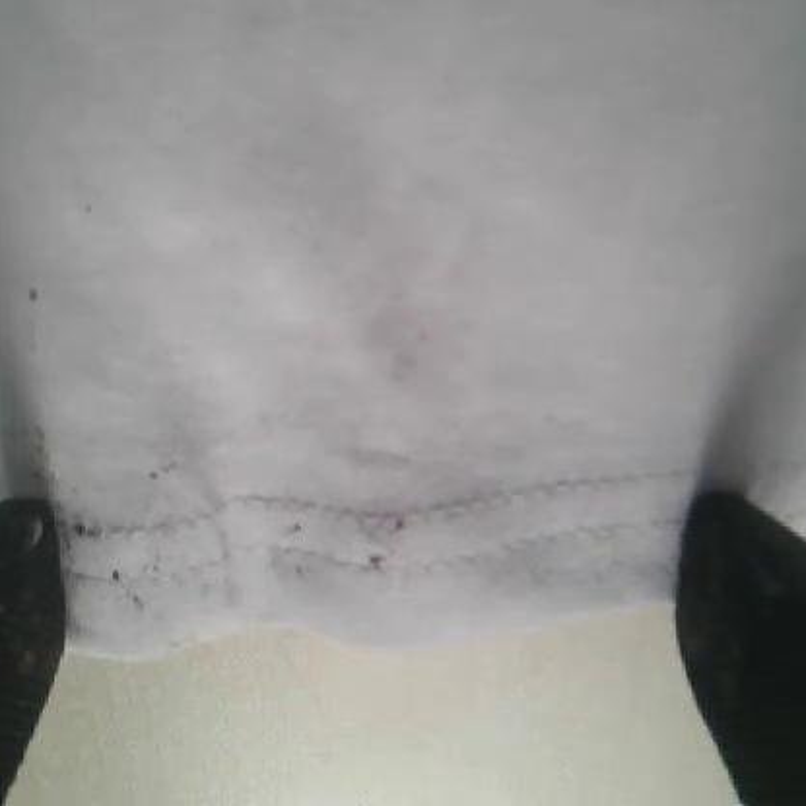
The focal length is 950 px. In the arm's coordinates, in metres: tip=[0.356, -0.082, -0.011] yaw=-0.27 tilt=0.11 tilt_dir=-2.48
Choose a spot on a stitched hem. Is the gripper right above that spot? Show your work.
Stitched hem: pixel (371, 537)
Going straight down, the gripper lands at: (365, 539)
Gap right in the image ~ 0.000 m
Gap up in the image ~ 0.000 m
Image right, in the arm's axes = (cos(yaw), sin(yaw)) = (cos(-0.27), sin(-0.27)) = (0.964, -0.267)
Image up, in the arm's axes = (-sin(yaw), cos(yaw)) = (0.267, 0.964)
Move = gap right * image right + gap up * image up = 0.000 * (0.964, -0.267) + 0.000 * (0.267, 0.964) = (0.000, 0.000) m
New position = tip + move = (0.356, -0.082) + (0.000, 0.000) = (0.356, -0.082) m
Length of the move = sqrt(0.000**2 + 0.000**2) = 0.000 m
Lined up (within 0.02 m)? 0.000 < 0.02, so yes
